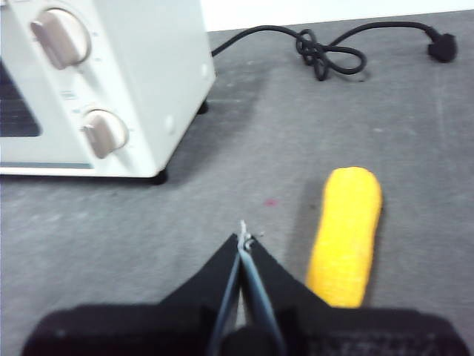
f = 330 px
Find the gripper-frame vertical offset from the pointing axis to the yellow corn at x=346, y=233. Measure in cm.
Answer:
down by 4
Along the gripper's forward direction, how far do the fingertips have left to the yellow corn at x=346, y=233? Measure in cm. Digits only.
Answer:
8
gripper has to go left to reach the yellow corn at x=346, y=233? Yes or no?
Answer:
no
